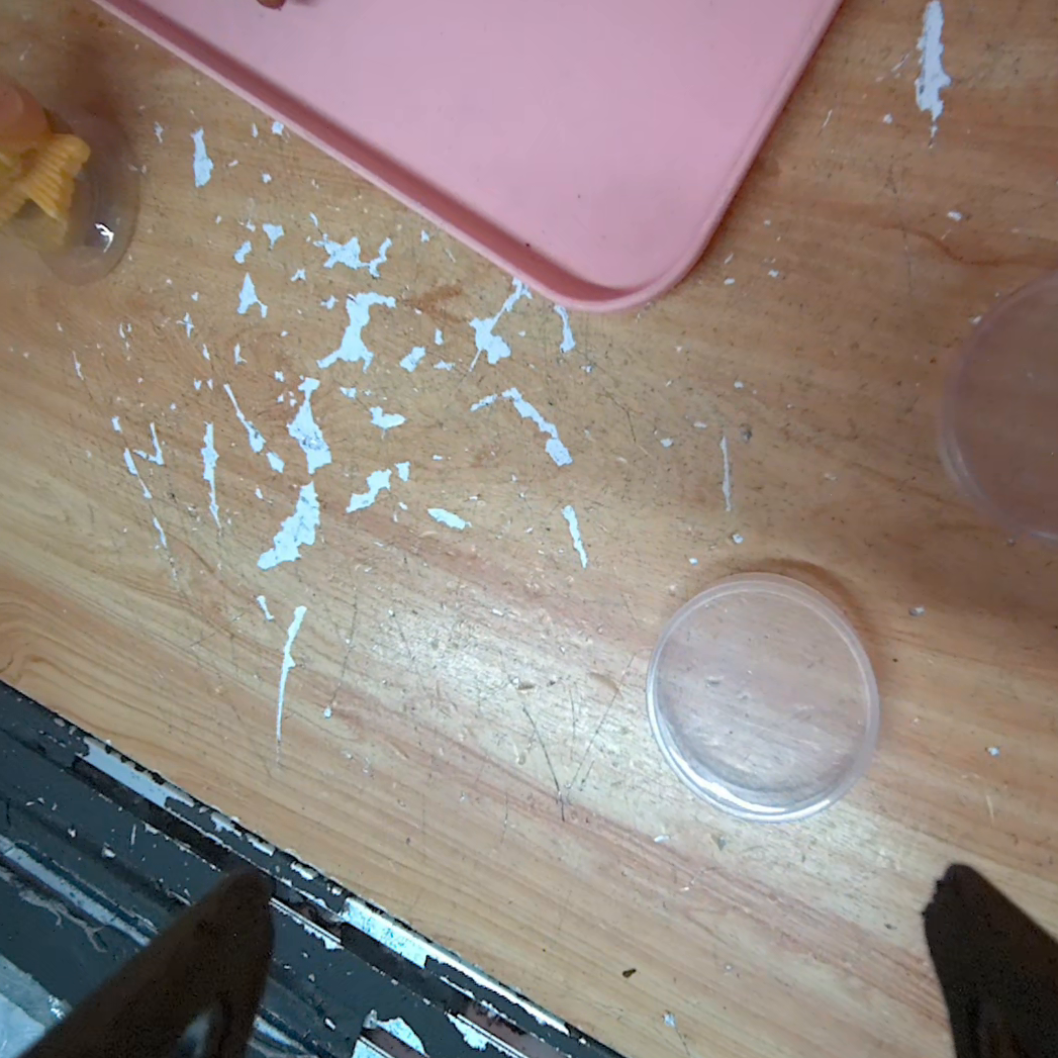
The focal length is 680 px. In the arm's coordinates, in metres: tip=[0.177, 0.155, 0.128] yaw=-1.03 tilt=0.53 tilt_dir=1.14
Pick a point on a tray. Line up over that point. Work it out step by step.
Tray: at (551, 81)
Spot straight below the gripper: (728, 687)
Offset right in the image: about -0.056 m
Offset up in the image: about 0.175 m
Image right, in the arm's axes = (cos(yaw), sin(yaw)) = (cos(-1.03), sin(-1.03)) = (0.515, -0.857)
Image up, in the arm's axes = (-sin(yaw), cos(yaw)) = (0.857, 0.515)
Move = offset right * image right + offset up * image up = -0.056 * (0.515, -0.857) + 0.175 * (0.857, 0.515) = (0.121, 0.138) m
Target = tip + move = (0.177, 0.155) + (0.121, 0.138) = (0.298, 0.293) m
Distance to move = sqrt(0.121^2 + 0.138^2) = 0.184 m
Already lined up (within 0.02 m)? 0.184 >= 0.02, so no
